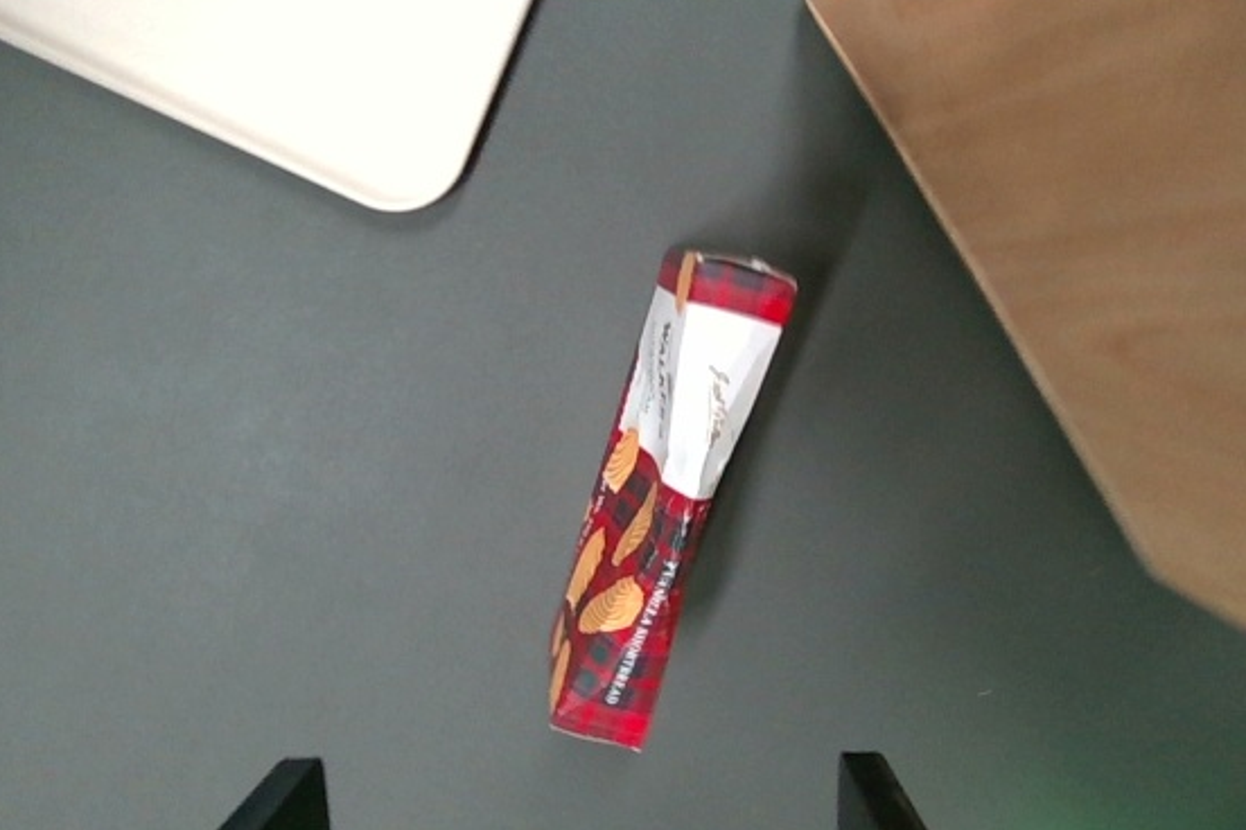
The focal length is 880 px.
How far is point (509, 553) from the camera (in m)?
0.462
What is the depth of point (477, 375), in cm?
43.6
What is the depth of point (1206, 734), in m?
0.519
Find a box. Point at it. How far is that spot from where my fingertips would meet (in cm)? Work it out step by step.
Where the fingertips would meet: pixel (576, 763), depth ≈ 16.3 cm
Box: pixel (671, 495), depth ≈ 34.9 cm
Forward = object depth − fingertip depth = 34.9 − 16.3 = 18.6 cm
Right of the fingertips ≈ 2.4 cm
Down from the fingertips ≈ -4.8 cm
Total distance = √(forward² + right² + down²) = √(18.6² + 2.4² + (-4.8)²) = 19.4 cm
